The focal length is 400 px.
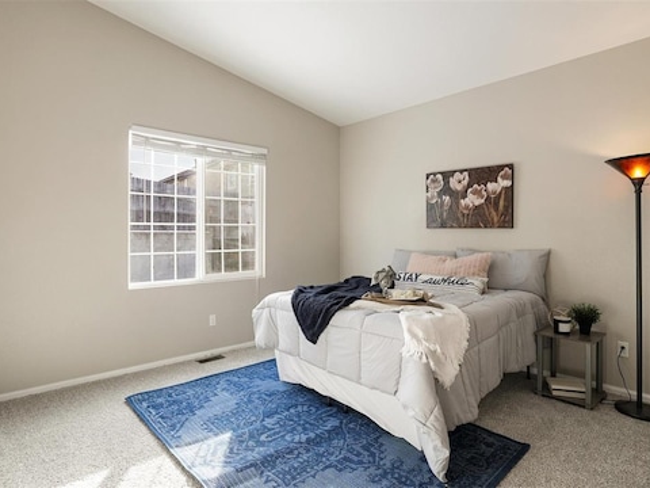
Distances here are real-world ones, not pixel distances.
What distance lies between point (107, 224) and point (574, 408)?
12.5 feet

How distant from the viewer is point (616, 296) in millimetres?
3024

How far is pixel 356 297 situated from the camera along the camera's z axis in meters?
2.70

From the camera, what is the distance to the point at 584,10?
260 cm

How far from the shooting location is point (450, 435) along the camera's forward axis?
2.34 meters

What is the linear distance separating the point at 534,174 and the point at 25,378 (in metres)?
4.39

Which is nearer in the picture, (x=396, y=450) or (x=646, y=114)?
(x=396, y=450)

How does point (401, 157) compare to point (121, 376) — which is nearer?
point (121, 376)

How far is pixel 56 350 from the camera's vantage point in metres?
3.06

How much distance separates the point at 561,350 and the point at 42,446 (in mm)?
3705

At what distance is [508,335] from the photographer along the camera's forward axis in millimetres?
2744

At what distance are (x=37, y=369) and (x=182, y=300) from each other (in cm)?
122

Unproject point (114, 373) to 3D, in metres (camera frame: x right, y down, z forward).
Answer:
(-1.80, 1.10, 3.33)

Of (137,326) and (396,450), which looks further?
(137,326)

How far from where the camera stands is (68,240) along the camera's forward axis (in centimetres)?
310

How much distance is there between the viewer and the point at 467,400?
7.28ft

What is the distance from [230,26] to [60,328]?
279cm

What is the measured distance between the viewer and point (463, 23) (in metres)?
2.82

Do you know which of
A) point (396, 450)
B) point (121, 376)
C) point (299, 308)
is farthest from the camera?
point (121, 376)

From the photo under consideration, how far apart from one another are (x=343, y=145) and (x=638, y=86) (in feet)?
9.77

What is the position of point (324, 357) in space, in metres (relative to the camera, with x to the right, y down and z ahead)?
(-0.01, 0.74, 2.57)

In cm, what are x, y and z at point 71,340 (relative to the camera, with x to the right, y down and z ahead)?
(-204, 78, 313)

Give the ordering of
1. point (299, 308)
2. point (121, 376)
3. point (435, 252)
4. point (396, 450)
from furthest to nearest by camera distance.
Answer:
point (435, 252) → point (121, 376) → point (299, 308) → point (396, 450)
